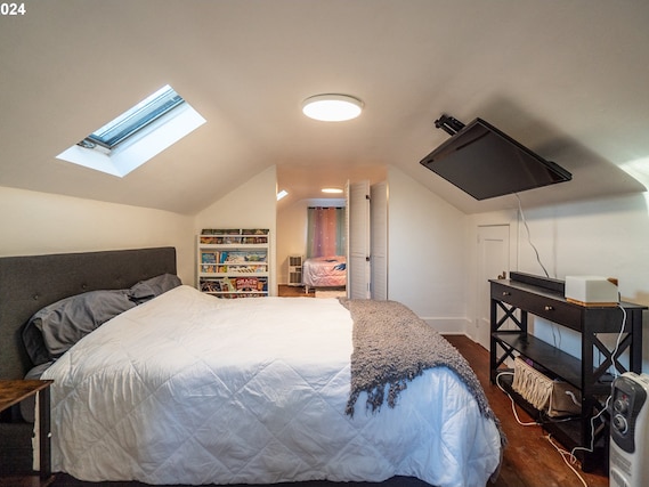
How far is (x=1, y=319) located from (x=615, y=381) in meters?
2.78

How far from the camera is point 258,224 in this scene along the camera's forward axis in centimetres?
382

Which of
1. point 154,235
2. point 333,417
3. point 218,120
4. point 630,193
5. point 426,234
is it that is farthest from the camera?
point 426,234

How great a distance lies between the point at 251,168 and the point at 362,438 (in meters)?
2.88

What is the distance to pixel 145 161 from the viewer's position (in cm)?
220

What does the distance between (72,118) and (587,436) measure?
10.1ft

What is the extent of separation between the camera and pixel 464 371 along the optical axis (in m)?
1.42

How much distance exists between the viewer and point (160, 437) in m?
1.40

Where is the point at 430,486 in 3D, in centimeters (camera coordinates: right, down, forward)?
(48, 108, 134)

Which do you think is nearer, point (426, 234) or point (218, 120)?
point (218, 120)

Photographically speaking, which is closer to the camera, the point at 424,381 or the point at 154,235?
the point at 424,381

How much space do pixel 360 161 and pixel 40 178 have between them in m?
2.79

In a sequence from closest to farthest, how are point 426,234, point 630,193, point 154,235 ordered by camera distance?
point 630,193 → point 154,235 → point 426,234

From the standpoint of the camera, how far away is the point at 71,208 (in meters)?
2.01

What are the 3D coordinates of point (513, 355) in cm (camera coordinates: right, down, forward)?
(170, 100, 267)

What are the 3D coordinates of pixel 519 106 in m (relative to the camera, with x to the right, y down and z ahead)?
(1.08, -0.76, 1.64)

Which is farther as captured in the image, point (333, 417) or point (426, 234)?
point (426, 234)

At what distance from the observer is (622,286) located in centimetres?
177

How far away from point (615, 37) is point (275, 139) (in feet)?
7.61

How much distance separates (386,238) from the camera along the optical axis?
155 inches

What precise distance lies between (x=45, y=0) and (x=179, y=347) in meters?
1.46

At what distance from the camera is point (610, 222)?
6.02 feet

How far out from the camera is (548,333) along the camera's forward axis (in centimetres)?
240
